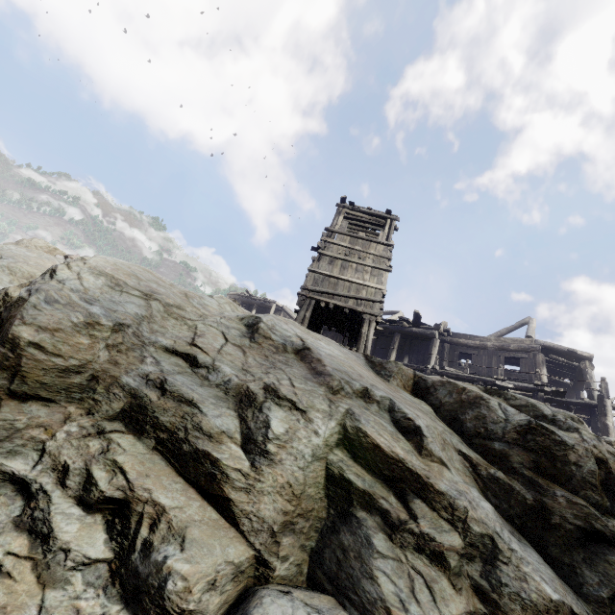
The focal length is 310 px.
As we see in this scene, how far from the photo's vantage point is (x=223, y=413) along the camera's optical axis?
4.07m

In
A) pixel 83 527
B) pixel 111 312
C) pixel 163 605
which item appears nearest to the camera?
pixel 163 605

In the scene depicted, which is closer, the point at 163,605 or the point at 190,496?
the point at 163,605

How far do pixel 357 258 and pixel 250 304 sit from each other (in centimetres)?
2312

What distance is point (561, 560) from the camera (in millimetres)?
4770

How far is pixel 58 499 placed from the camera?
3.22 metres

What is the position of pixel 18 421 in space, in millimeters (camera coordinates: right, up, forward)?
(-3131, -1235, 3334)

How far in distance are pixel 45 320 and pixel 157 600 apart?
123 inches

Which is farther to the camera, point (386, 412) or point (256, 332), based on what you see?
point (256, 332)

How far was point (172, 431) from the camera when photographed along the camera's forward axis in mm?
3768

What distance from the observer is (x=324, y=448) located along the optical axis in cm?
427

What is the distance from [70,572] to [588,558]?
22.7ft

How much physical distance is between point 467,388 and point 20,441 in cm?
735

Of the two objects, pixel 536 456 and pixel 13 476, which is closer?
pixel 13 476

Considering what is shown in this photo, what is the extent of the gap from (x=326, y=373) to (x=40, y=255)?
354 inches

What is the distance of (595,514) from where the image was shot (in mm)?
4746

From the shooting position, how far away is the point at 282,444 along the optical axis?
154 inches

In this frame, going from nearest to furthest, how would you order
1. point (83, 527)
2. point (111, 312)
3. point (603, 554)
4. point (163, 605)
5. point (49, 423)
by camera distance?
1. point (163, 605)
2. point (83, 527)
3. point (49, 423)
4. point (111, 312)
5. point (603, 554)

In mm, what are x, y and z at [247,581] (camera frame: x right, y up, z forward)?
(-663, -3027, 3393)

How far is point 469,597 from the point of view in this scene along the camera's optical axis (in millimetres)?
3748

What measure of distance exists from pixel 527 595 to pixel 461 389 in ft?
11.2

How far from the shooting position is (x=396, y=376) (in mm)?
7133

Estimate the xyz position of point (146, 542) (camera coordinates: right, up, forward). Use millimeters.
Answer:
(-1632, -2382, 3117)
